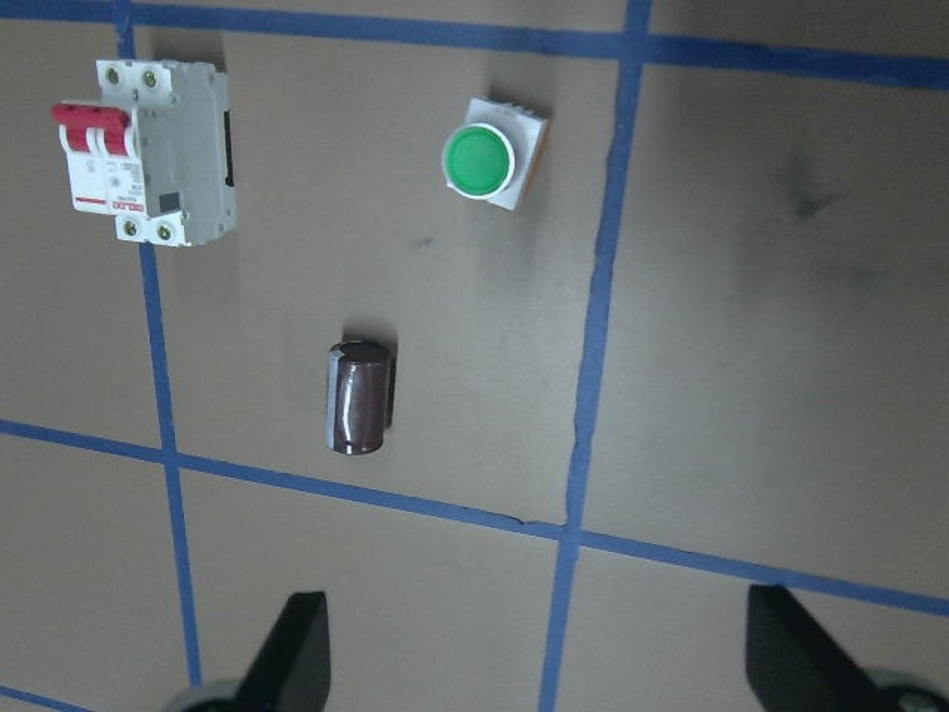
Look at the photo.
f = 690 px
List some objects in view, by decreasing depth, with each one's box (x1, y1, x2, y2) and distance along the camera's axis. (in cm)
- dark metal cylinder: [326, 341, 391, 455]; 33.3 cm
- white circuit breaker: [52, 59, 236, 246]; 27.7 cm
- green push button: [443, 125, 513, 197]; 24.6 cm

